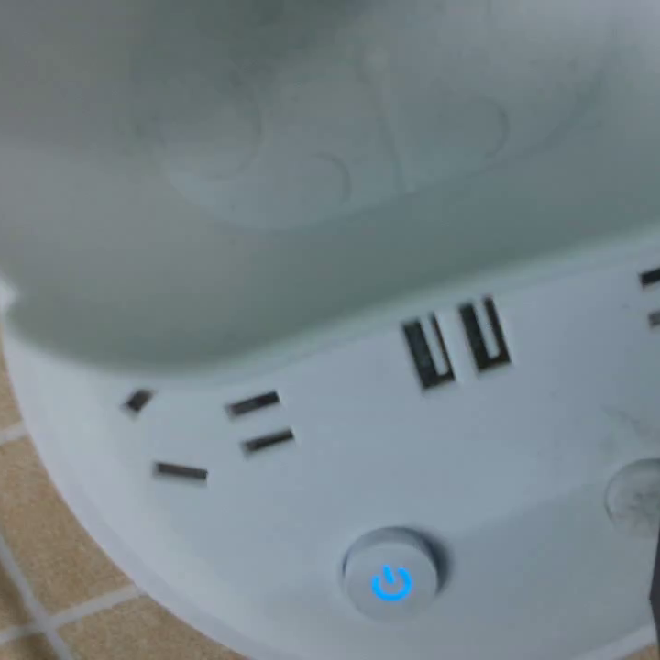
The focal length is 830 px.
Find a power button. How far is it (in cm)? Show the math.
Position in the image: (390, 566)
Edges: (343, 583), (435, 565)
Apparent size = sqrt((435 - 343)^2 + (583 - 565)^2) = 94 px
True size: about 1.5 cm
Distance = focal length * true size / apparent size = 830 * 1.5 / 94 = 13.2 cm
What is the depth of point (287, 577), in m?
0.14
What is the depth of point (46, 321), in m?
0.07
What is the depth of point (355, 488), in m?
0.13
